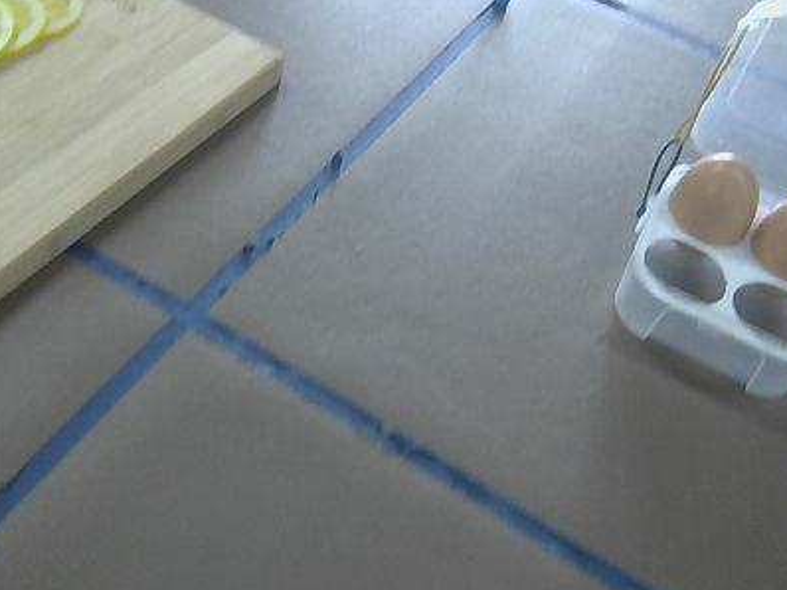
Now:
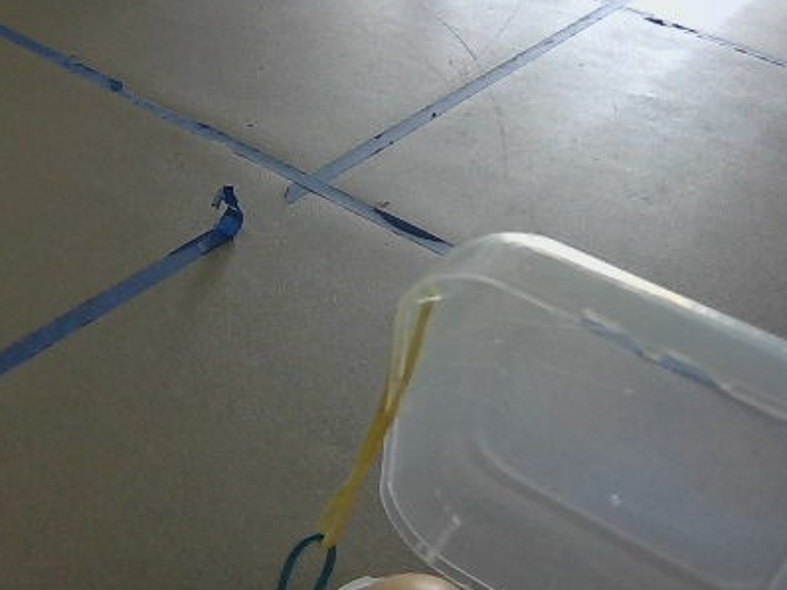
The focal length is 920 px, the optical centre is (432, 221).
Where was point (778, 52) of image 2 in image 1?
out of view
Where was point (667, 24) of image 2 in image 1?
out of view
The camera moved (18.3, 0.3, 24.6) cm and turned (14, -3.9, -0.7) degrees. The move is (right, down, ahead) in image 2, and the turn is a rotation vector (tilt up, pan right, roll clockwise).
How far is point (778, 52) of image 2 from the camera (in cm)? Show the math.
In image 1: out of view, so can't triangulate
Estimated depth ≈ 72.9 cm
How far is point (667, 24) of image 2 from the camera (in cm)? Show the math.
In image 1: out of view, so can't triangulate
Estimated depth ≈ 74.3 cm
